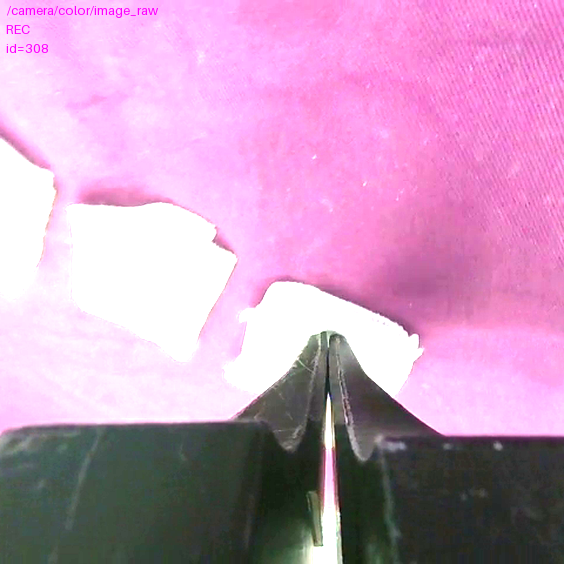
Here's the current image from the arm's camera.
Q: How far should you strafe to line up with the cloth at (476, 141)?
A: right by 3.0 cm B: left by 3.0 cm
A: A
